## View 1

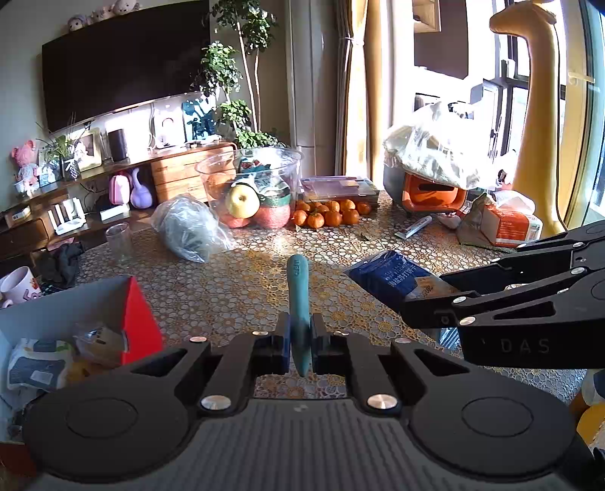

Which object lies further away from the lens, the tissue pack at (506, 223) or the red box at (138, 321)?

the tissue pack

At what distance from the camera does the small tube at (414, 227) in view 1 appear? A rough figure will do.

57cm

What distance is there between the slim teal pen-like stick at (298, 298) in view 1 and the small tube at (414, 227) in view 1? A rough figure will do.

52cm

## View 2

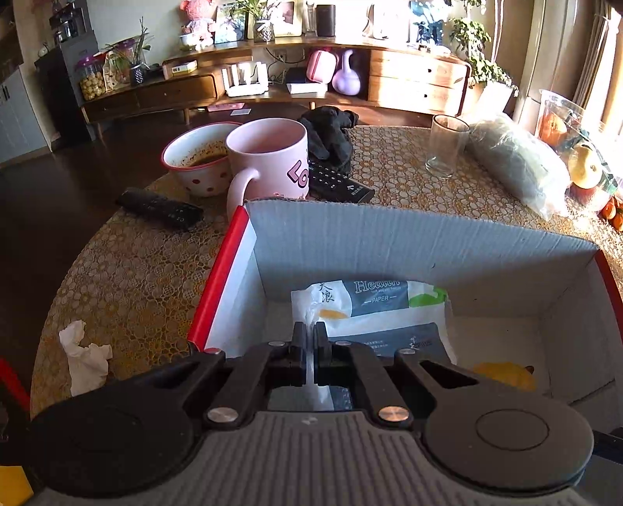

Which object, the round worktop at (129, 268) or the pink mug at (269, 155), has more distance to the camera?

the round worktop

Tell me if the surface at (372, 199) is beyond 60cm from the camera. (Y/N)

N

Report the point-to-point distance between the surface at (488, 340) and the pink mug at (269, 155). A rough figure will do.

26cm

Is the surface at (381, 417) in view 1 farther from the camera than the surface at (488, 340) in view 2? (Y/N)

N

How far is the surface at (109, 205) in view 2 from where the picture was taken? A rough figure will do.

118cm

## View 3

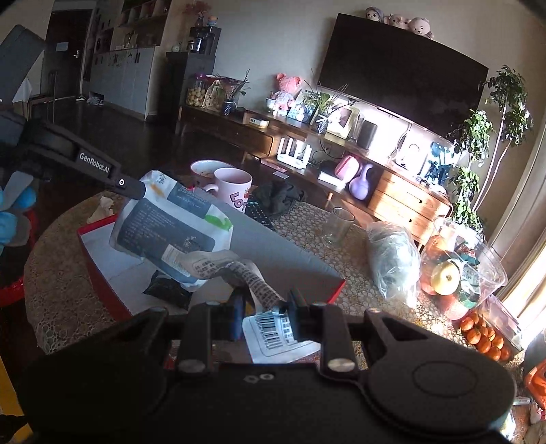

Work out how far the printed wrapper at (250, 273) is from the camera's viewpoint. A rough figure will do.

14cm

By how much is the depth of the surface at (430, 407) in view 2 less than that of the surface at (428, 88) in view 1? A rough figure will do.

143cm

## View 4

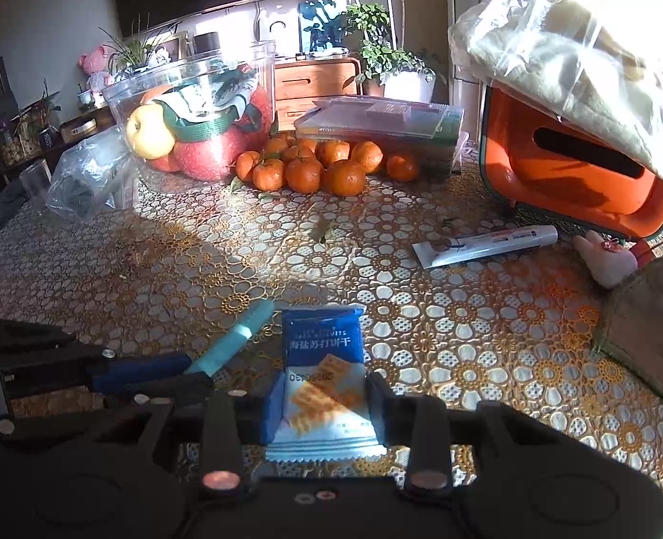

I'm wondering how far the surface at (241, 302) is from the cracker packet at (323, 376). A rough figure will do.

10cm

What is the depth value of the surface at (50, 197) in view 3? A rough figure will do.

127cm

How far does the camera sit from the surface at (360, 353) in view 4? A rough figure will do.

15cm

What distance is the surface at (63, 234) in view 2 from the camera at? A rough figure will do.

108cm

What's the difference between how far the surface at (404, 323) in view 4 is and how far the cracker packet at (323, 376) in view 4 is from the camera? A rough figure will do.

6cm

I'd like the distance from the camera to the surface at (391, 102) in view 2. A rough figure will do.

133cm

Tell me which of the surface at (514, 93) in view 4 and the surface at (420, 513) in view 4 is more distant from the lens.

the surface at (514, 93) in view 4

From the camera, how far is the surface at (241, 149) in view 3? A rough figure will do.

228cm

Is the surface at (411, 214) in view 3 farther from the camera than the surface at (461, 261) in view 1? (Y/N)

Y

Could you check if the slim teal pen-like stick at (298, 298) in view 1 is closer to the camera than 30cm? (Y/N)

Y

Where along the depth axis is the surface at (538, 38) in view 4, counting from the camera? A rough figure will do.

17cm

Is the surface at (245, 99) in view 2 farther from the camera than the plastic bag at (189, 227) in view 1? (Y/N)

Y

